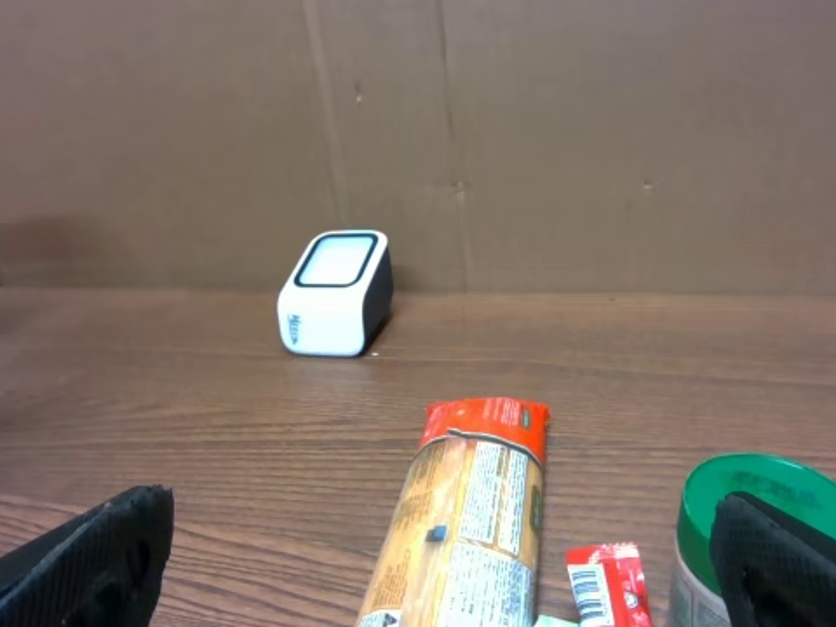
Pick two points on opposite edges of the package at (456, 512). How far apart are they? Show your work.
Actual size ≈ 8.1 cm
Opposite edges: (396, 509), (542, 518)
Size in pixels = √((542 − 396)² + (518 − 509)²) = 146 px
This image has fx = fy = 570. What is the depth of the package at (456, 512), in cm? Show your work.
Depth = focal length × actual size ÷ size in pixels = 570 × 8.1 ÷ 146 = 31.6 cm
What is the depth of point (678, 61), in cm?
49.9
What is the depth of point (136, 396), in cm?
51.5
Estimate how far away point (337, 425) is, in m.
0.44
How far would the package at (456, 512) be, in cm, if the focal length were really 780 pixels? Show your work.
Depth = focal length × actual size ÷ size in pixels = 780 × 8.1 ÷ 146 = 43.3 cm
